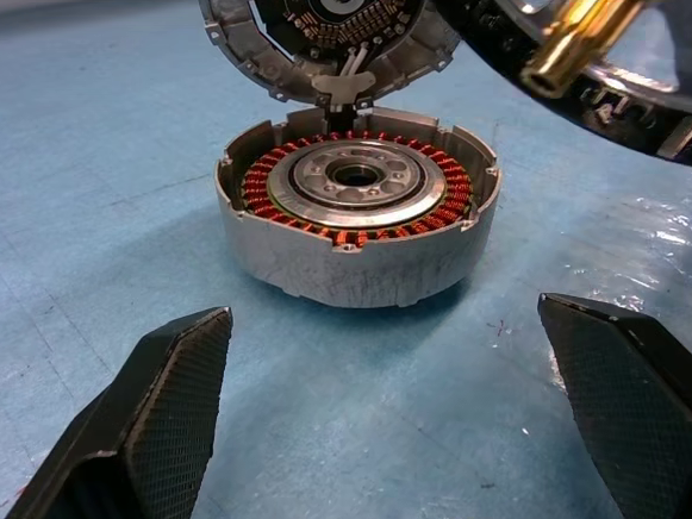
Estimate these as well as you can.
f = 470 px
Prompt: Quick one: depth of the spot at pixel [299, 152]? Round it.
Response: approximately 7 inches

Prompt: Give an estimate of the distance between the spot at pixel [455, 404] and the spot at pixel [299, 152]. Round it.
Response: approximately 4 inches

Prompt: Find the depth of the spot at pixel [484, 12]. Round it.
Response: approximately 3 inches

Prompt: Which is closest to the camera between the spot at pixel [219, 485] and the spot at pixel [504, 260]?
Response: the spot at pixel [219, 485]

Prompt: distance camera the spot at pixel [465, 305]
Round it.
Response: approximately 6 inches

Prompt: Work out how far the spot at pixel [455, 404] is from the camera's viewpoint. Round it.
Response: approximately 5 inches

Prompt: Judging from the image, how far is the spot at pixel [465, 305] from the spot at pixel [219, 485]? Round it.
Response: approximately 4 inches

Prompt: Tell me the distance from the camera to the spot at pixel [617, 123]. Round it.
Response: approximately 3 inches

